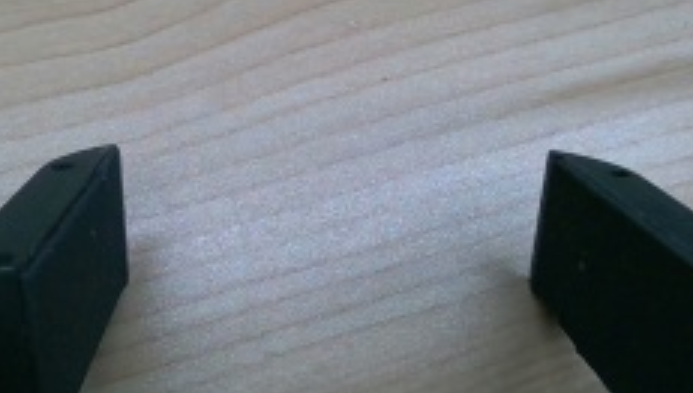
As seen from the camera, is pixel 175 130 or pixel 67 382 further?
pixel 175 130

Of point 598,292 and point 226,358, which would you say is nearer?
point 598,292

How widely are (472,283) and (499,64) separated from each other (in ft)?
0.156

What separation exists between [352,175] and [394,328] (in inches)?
1.14

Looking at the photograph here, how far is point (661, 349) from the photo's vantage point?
0.070 m

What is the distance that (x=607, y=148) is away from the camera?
0.131 meters

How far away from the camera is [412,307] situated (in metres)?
0.114

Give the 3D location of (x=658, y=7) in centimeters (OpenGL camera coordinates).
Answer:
(6.7, 4.1, -14.8)

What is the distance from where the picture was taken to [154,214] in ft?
0.377

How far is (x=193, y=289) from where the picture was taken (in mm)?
110

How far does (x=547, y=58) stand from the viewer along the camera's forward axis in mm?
139

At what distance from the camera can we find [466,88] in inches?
5.25

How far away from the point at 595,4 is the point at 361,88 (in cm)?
5.7

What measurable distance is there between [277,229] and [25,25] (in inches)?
2.75

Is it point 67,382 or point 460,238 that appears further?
point 460,238

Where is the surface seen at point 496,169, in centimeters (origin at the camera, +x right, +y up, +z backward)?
(2.8, 0.5, -12.7)

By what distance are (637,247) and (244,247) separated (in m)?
0.064

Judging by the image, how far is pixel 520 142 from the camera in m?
0.129

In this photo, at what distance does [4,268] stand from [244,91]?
7.4 cm

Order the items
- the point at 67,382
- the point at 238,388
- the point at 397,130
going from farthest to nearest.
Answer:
the point at 397,130, the point at 238,388, the point at 67,382

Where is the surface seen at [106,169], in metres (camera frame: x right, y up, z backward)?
(-0.032, 0.004, -0.083)

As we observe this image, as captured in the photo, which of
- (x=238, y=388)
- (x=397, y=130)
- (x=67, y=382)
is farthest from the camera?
(x=397, y=130)

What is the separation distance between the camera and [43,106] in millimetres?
121
